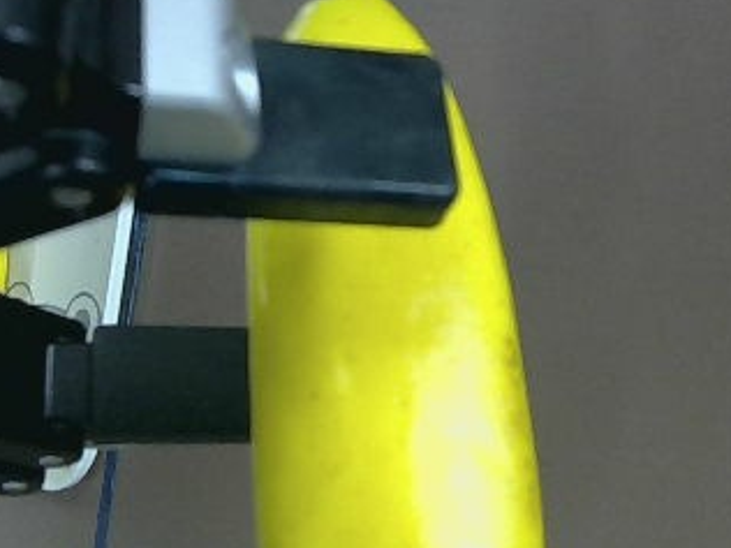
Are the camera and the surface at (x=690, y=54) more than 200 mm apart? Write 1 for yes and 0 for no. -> 1
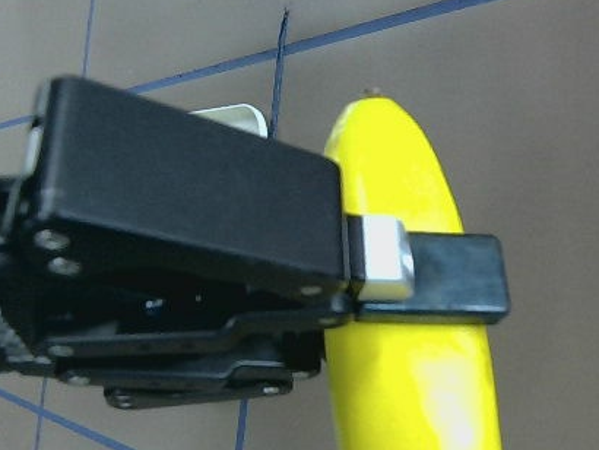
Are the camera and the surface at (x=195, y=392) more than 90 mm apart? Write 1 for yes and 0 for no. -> 1
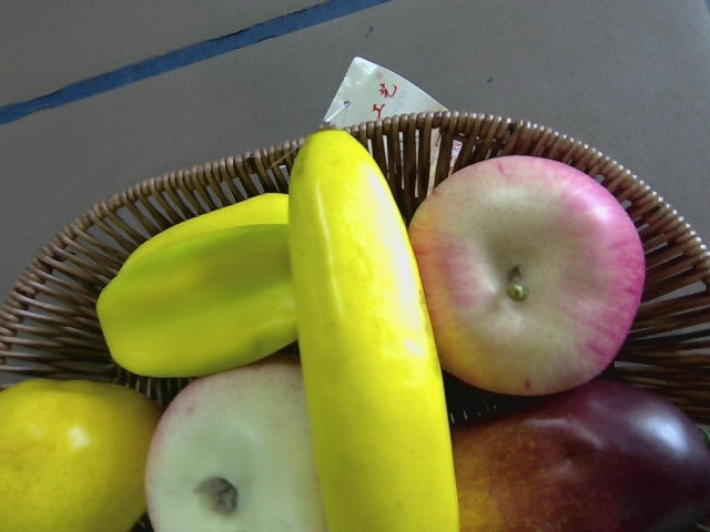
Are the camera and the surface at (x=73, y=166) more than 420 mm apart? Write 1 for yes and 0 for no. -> 0
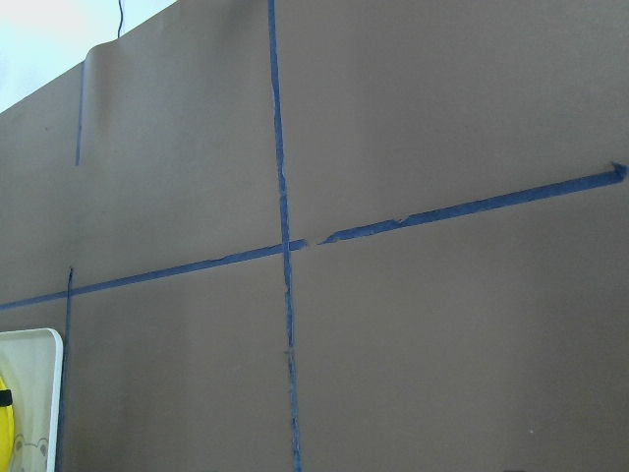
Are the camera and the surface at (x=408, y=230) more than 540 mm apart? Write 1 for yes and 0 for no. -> 0
